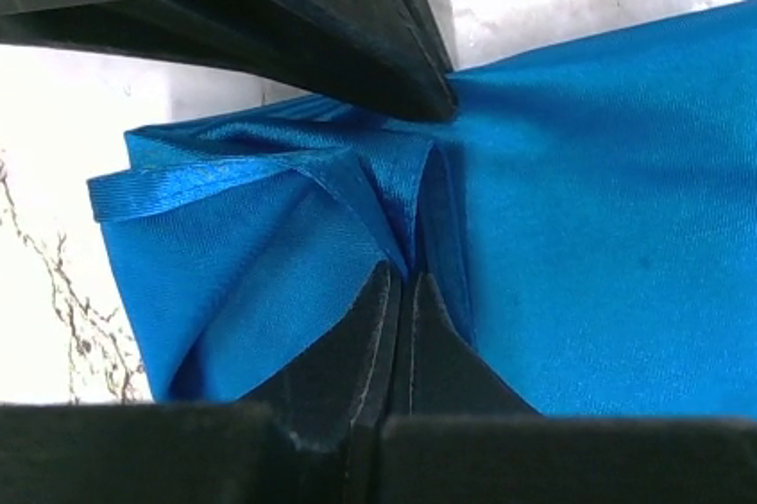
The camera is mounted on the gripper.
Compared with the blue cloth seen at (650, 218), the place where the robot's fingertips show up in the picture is lower.
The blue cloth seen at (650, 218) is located 5.9 cm from the end effector's fingertips.
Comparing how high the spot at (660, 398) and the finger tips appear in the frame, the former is lower.
